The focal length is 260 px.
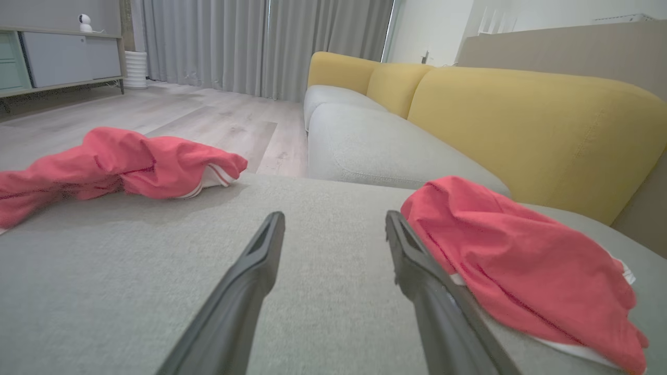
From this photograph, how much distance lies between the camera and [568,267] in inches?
8.93

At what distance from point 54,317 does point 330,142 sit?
74.2 cm

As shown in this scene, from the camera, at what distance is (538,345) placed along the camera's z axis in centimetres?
21.5

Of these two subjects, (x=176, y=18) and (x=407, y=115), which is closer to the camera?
(x=407, y=115)

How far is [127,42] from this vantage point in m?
2.539

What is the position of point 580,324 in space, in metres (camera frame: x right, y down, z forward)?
(0.213, 0.109, 0.207)

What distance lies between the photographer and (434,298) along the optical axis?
2.63 inches

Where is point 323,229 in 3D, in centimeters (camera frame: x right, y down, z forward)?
(-1.1, 3.7, 30.6)

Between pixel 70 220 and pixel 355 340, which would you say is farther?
pixel 70 220

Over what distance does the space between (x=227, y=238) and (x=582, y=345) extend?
0.349 metres

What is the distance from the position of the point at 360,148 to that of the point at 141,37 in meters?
3.799

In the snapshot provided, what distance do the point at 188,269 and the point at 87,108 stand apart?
242.0 centimetres

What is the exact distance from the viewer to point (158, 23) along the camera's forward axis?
118.81 inches

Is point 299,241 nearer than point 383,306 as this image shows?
No

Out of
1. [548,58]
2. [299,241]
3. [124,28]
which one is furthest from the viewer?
[124,28]

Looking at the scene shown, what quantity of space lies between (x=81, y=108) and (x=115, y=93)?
67.9cm

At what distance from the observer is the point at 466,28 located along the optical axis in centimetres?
162.9

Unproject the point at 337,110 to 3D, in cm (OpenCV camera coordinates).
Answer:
(2.3, -44.0, 126.4)

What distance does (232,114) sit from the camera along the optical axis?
232.3cm

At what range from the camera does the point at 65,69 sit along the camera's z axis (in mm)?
1670

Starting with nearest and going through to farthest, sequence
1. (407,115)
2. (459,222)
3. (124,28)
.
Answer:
(459,222)
(407,115)
(124,28)

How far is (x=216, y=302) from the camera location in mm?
64

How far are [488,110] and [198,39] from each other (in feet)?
11.829
